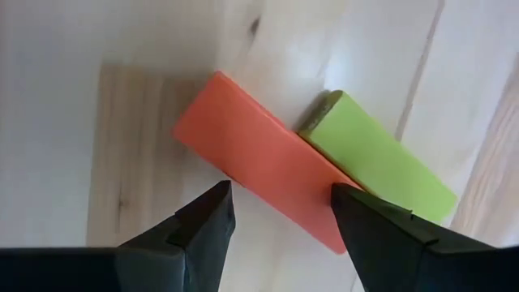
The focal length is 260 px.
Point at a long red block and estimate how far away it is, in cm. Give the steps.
Position in the image: (231, 130)
Endpoints: (256, 193), (298, 135)
Apparent size = sqrt((298 - 256)^2 + (193 - 135)^2) = 72 px
Actual size ≈ 2.7 cm
Depth = focal length * actual size / apparent size = 260 * 2.7 / 72 = 9.8 cm
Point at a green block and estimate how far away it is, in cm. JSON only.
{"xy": [345, 134], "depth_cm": 10.3}
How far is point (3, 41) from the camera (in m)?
0.092
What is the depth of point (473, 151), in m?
0.123
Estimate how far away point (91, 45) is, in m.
0.095
